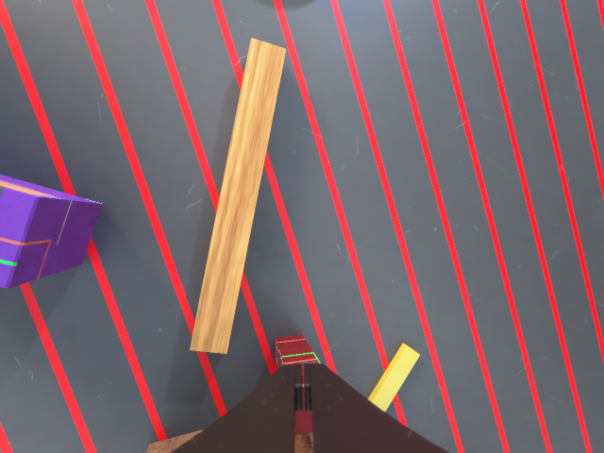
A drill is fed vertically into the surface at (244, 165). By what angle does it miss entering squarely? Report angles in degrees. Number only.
0
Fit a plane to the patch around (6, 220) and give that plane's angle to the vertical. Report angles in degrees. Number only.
90
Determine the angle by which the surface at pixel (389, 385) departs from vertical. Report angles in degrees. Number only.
89
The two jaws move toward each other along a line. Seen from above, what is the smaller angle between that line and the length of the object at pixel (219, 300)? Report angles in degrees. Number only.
77
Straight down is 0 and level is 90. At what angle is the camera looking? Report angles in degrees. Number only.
13
